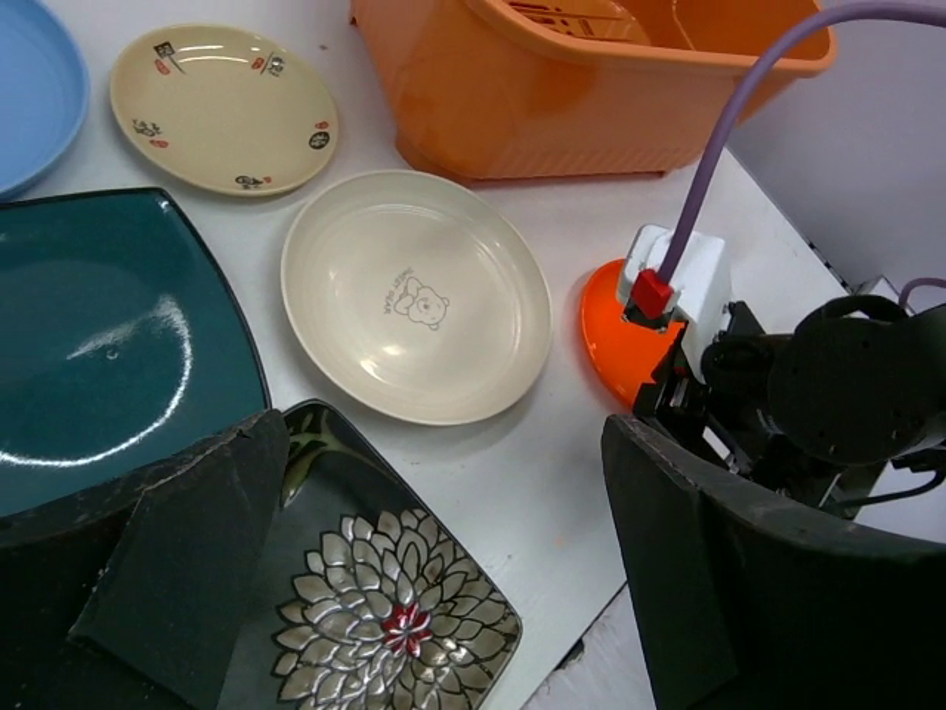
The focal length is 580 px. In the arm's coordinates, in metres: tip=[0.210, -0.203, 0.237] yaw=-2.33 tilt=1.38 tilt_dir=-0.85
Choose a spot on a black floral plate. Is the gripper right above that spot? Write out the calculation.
Black floral plate: pixel (376, 614)
Spot straight below the gripper: (301, 549)
Error right in the picture ≈ 0.046 m
Error up in the picture ≈ -0.032 m
Picture right, in the arm's axes = (cos(yaw), sin(yaw)) = (cos(-2.33), sin(-2.33)) = (-0.688, -0.725)
Picture up, in the arm's axes = (-sin(yaw), cos(yaw)) = (0.725, -0.688)
Move = error right · picture right + error up · picture up = 0.046 · (-0.688, -0.725) + (-0.032) · (0.725, -0.688) = (-0.055, -0.011) m
Target = tip + move = (0.210, -0.203) + (-0.055, -0.011) = (0.155, -0.214) m
Length of the move = √((-0.055)² + (-0.011)²) = 0.056 m
Lined up (within 0.02 m)? 0.056 ≥ 0.02, so no
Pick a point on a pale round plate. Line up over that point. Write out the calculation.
Pale round plate: pixel (419, 303)
Spot straight below the gripper: (301, 549)
Error right in the picture ≈ 0.062 m
Error up in the picture ≈ 0.177 m
Picture right, in the arm's axes = (cos(yaw), sin(yaw)) = (cos(-2.33), sin(-2.33)) = (-0.688, -0.725)
Picture up, in the arm's axes = (-sin(yaw), cos(yaw)) = (0.725, -0.688)
Move = error right · picture right + error up · picture up = 0.062 · (-0.688, -0.725) + 0.177 · (0.725, -0.688) = (0.086, -0.167) m
Target = tip + move = (0.210, -0.203) + (0.086, -0.167) = (0.296, -0.370) m
Length of the move = √(0.086² + (-0.167)²) = 0.188 m
Lined up before the move (within 0.02 m)? 0.188 ≥ 0.02, so no
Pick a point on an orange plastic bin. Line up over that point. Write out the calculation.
Orange plastic bin: pixel (504, 88)
Spot straight below the gripper: (301, 549)
Error right in the picture ≈ 0.073 m
Error up in the picture ≈ 0.273 m
Picture right, in the arm's axes = (cos(yaw), sin(yaw)) = (cos(-2.33), sin(-2.33)) = (-0.688, -0.725)
Picture up, in the arm's axes = (-sin(yaw), cos(yaw)) = (0.725, -0.688)
Move = error right · picture right + error up · picture up = 0.073 · (-0.688, -0.725) + 0.273 · (0.725, -0.688) = (0.148, -0.241) m
Target = tip + move = (0.210, -0.203) + (0.148, -0.241) = (0.358, -0.444) m
Length of the move = √(0.148² + (-0.241)²) = 0.283 m
Lined up before the move (within 0.02 m)? 0.283 ≥ 0.02, so no
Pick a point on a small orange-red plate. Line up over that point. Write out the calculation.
Small orange-red plate: pixel (625, 351)
Spot straight below the gripper: (301, 549)
Error right in the picture ≈ 0.244 m
Error up in the picture ≈ 0.175 m
Picture right, in the arm's axes = (cos(yaw), sin(yaw)) = (cos(-2.33), sin(-2.33)) = (-0.688, -0.725)
Picture up, in the arm's axes = (-sin(yaw), cos(yaw)) = (0.725, -0.688)
Move = error right · picture right + error up · picture up = 0.244 · (-0.688, -0.725) + 0.175 · (0.725, -0.688) = (-0.041, -0.297) m
Target = tip + move = (0.210, -0.203) + (-0.041, -0.297) = (0.169, -0.500) m
Length of the move = √((-0.041)² + (-0.297)²) = 0.300 m
Lined up before the move (within 0.02 m)? 0.300 ≥ 0.02, so no
